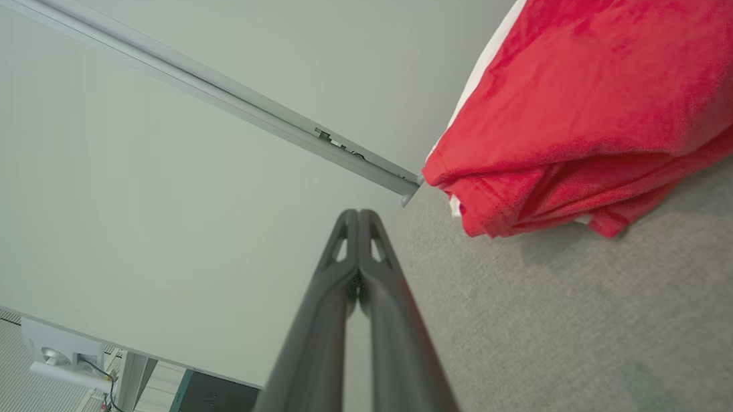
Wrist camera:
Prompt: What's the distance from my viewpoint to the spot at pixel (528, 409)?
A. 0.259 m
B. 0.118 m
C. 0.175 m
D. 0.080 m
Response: C

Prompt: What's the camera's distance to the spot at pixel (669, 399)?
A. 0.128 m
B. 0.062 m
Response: A

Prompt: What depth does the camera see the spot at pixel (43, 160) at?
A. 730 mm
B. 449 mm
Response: A

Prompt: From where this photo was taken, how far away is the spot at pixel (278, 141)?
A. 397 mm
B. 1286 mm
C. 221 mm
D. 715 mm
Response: D

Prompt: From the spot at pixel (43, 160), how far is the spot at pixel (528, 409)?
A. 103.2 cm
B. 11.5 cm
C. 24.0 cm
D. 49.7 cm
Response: A

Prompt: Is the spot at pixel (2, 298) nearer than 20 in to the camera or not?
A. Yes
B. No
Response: B

